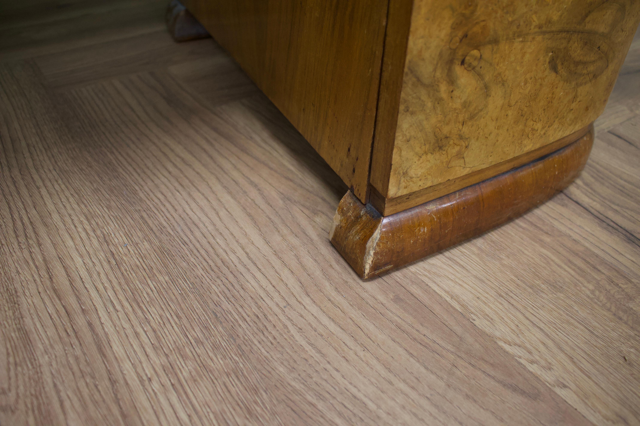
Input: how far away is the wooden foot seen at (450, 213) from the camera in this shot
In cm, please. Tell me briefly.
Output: The depth of the wooden foot seen at (450, 213) is 77.6 centimetres.
